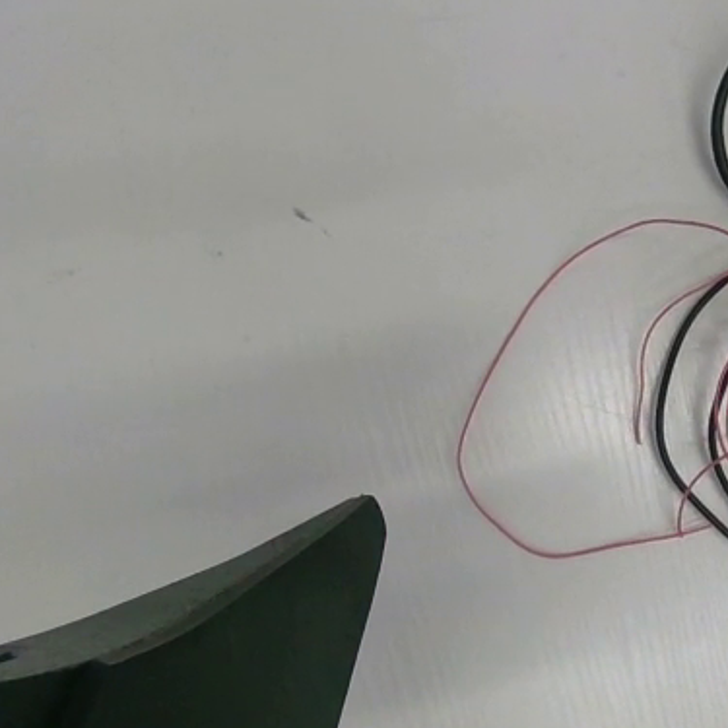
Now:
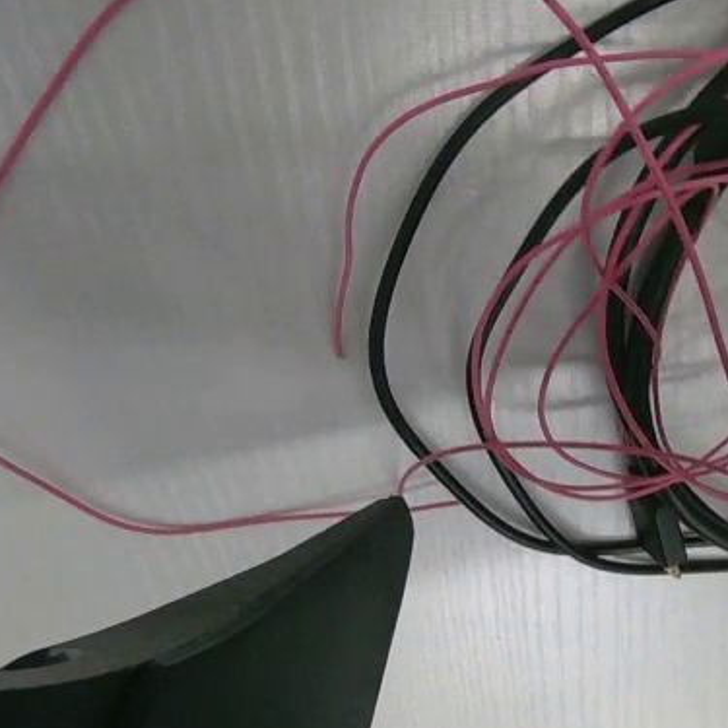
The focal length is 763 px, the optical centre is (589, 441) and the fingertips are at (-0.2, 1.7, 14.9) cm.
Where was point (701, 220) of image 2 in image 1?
out of view
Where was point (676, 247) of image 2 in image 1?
out of view
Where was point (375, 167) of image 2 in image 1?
[653, 337]
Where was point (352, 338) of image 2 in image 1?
[645, 431]
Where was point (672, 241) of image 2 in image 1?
out of view
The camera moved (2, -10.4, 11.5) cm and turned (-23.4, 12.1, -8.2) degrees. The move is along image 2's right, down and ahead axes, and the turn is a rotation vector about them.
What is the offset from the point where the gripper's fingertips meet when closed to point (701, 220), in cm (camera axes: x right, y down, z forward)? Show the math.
In image 1: out of view, so can't triangulate
Depth ≈ 16.4 cm
Right of the camera = (x - centre x) * depth / focal length = (701 - 589) * 16.4 / 763 = 2.4 cm
Down from the camera = (y - centre y) * depth / focal length = (220 - 441) * 16.4 / 763 = -4.8 cm
Offset = (right, down, depth) - fingertips = (2.4, -4.8, 16.4) - (-0.2, 1.7, 14.9) = (2.6, -6.5, 1.5) cm
Between the fingers? no
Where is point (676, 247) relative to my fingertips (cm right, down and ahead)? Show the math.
In image 1: out of view, so can't triangulate
Depth ≈ 16.5 cm
Right of the camera = (x - centre x) * depth / focal length = (676 - 589) * 16.5 / 763 = 1.9 cm
Down from the camera = (y - centre y) * depth / focal length = (247 - 441) * 16.5 / 763 = -4.2 cm
Offset = (right, down, depth) - fingertips = (1.9, -4.2, 16.5) - (-0.2, 1.7, 14.9) = (2.1, -5.9, 1.6) cm
Between the fingers? no
